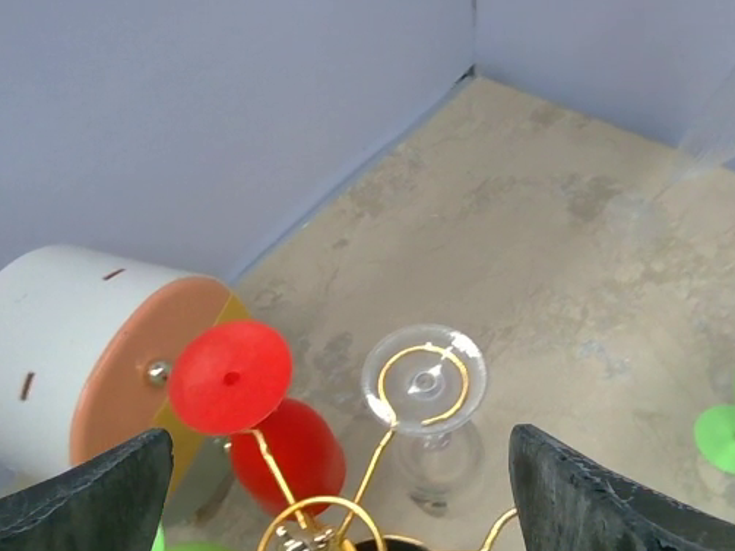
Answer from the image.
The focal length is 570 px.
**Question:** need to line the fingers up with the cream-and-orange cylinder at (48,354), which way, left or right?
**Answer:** left

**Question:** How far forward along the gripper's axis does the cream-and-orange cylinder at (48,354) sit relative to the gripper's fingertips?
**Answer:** ~0.21 m

